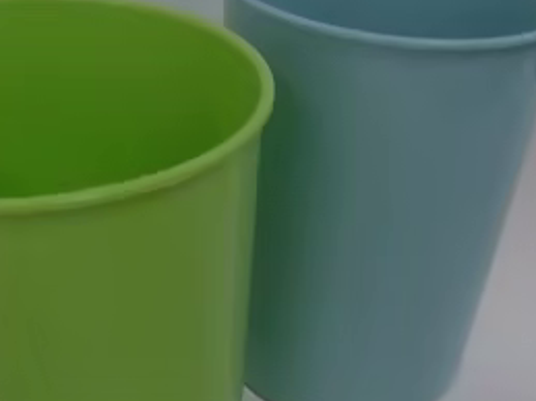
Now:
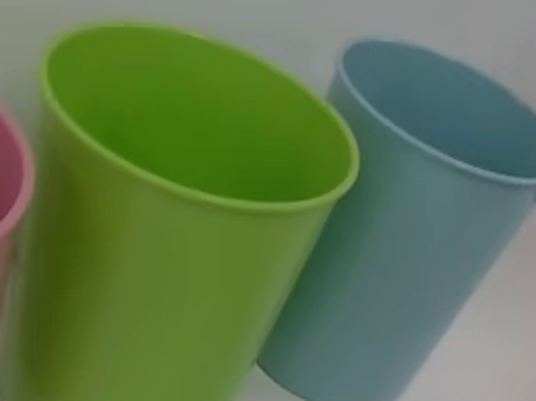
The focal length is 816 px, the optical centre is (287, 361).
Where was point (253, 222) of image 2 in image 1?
[124, 213]
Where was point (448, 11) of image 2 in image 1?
out of view
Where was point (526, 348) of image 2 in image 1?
out of view
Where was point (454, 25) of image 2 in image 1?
out of view
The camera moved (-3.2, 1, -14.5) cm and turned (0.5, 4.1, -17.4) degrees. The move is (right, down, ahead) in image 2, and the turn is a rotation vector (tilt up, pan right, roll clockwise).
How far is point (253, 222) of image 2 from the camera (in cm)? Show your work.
Same point in image 1: (124, 213)
Lens distortion: small
Corrected for the turn = (124, 213) rotated by (-0.5, -4.1, 17.4) degrees = (115, 167)
Parallax in x = 115 - 253 = -138 px
Pixels from centre = 115 - 287 = -172 px
Depth = (focal length × move right - pixels from centre × move ahead) / parallax = (816 × (-3.2) - (-172) × (-14.5)) / (-138) = (-2611.2 - 2494) / (-138) = -5105.2 / (-138) = 37.0 cm
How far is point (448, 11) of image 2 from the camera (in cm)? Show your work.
Same point in image 1: out of view, so can't triangulate
Estimated depth ≈ 68.4 cm
